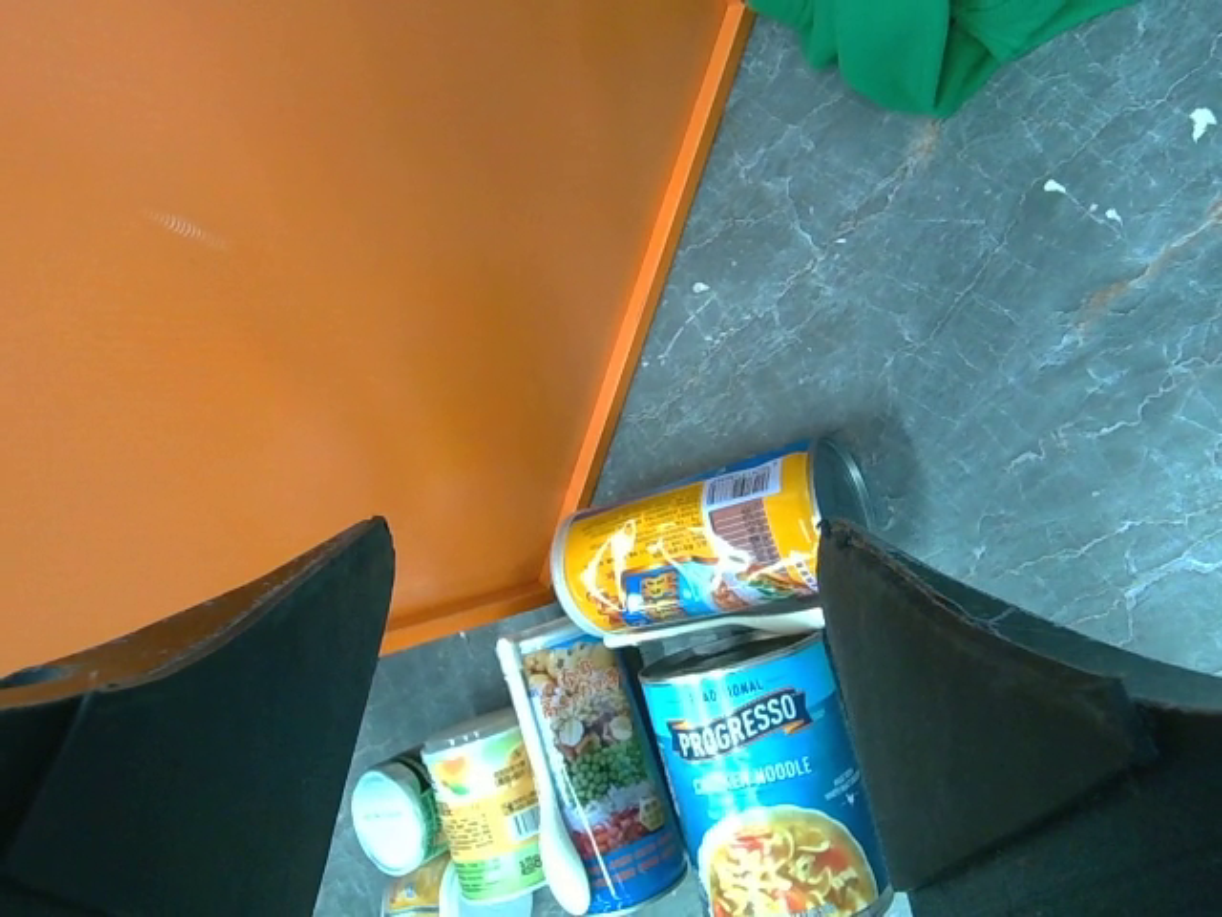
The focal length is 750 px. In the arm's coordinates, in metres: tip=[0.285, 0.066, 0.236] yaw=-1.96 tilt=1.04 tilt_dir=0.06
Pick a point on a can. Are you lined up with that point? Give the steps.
Can: pixel (745, 711)
Spot straight below the gripper: (908, 497)
Gap right in the picture ~ -0.043 m
Gap up in the picture ~ -0.082 m
Picture right, in the arm's axes = (cos(yaw), sin(yaw)) = (cos(-1.96), sin(-1.96)) = (-0.379, -0.925)
Picture up, in the arm's axes = (-sin(yaw), cos(yaw)) = (0.925, -0.379)
Move = gap right * picture right + gap up * picture up = -0.043 * (-0.379, -0.925) + (-0.082) * (0.925, -0.379) = (-0.060, 0.071) m
New position = tip + move = (0.285, 0.066) + (-0.060, 0.071) = (0.225, 0.137) m
Length of the move = sqrt((-0.060)**2 + 0.071**2) = 0.093 m
Lined up (within 0.02 m)? 0.093 >= 0.02, so no
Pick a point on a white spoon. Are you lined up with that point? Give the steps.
White spoon: pixel (566, 877)
Spot straight below the gripper: (908, 497)
Gap right in the picture ~ -0.139 m
Gap up in the picture ~ -0.182 m
Picture right, in the arm's axes = (cos(yaw), sin(yaw)) = (cos(-1.96), sin(-1.96)) = (-0.379, -0.925)
Picture up, in the arm's axes = (-sin(yaw), cos(yaw)) = (0.925, -0.379)
Move = gap right * picture right + gap up * picture up = -0.139 * (-0.379, -0.925) + (-0.182) * (0.925, -0.379) = (-0.116, 0.198) m
New position = tip + move = (0.285, 0.066) + (-0.116, 0.198) = (0.169, 0.264) m
Length of the move = sqrt((-0.116)**2 + 0.198**2) = 0.229 m
Lined up (within 0.02 m)? 0.229 >= 0.02, so no
